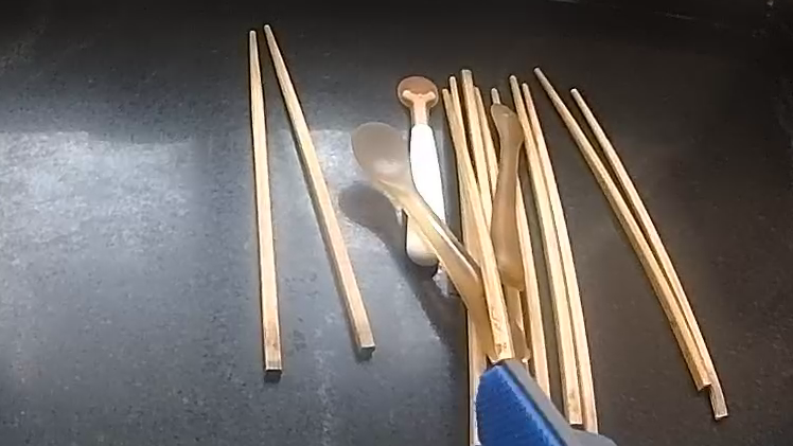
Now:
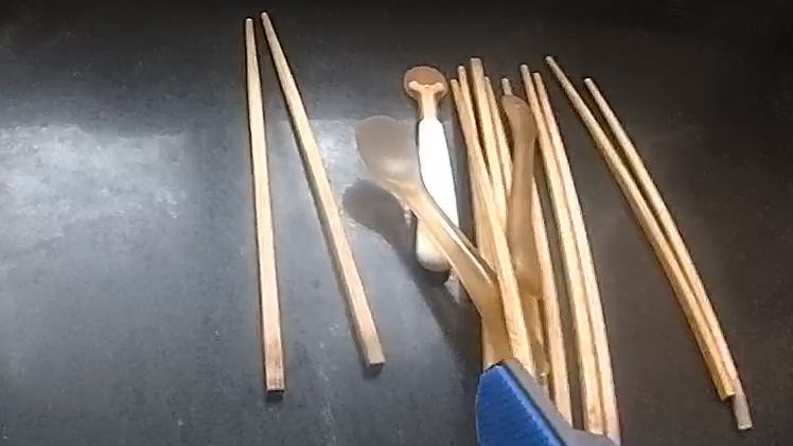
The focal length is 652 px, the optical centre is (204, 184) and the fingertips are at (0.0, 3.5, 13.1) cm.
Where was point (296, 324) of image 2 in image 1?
[294, 313]
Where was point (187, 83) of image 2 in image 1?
[196, 90]
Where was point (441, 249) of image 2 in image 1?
[430, 245]
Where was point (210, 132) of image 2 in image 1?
[217, 137]
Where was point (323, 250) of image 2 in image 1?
[320, 246]
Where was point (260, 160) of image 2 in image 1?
[261, 163]
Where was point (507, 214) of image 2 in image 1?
[492, 213]
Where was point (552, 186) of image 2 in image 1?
[537, 189]
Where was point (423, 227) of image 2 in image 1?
[413, 224]
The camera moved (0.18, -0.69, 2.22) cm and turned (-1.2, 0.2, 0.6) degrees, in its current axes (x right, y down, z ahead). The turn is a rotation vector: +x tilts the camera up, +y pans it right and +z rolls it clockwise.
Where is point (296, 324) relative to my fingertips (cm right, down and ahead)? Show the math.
Same point in image 1: (294, 313)
Lens distortion: small
Without the rotation = (294, 313) rotated by (1.2, -0.2, -0.6) degrees = (293, 298)
Shift in y = 298 − 324 = -26 px
Pixels from centre = 298 − 184 = 114 px
Depth = (focal length × move down − pixels from centre × move ahead) / shift = (652 × (-0.69) − 114 × 2.22) / (-26) = (-449.88 − 253.08) / (-26) = -702.96 / (-26) = 27.0 cm
Right of the camera ≈ 3.9 cm
Down from the camera ≈ 6.0 cm
Offset = (right, down, depth) − fingertips = (3.9, 6.0, 27.0) − (0.0, 3.5, 13.1) = (3.9, 2.5, 13.9) cm
Between the fingers? no
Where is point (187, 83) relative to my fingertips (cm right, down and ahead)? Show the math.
Same point in image 1: (196, 90)
Lens distortion: small
Without the rotation = (196, 90) rotated by (1.2, -0.2, -0.6) degrees = (193, 76)
Shift in y = 76 − 83 = -7 px, too small to triangulate
Depth by eye ≈ 36.6 cm
Right of the camera = (x − centre x) × depth / focal length = (187 − 204) × 36.6 / 652 = -1.0 cm
Down from the camera = (y − centre y) × depth / focal length = (83 − 184) × 36.6 / 652 = -5.7 cm
Offset = (right, down, depth) − fingertips = (-1.0, -5.7, 36.6) − (0.0, 3.5, 13.1) = (-1.0, -9.2, 23.5) cm
Between the fingers? no
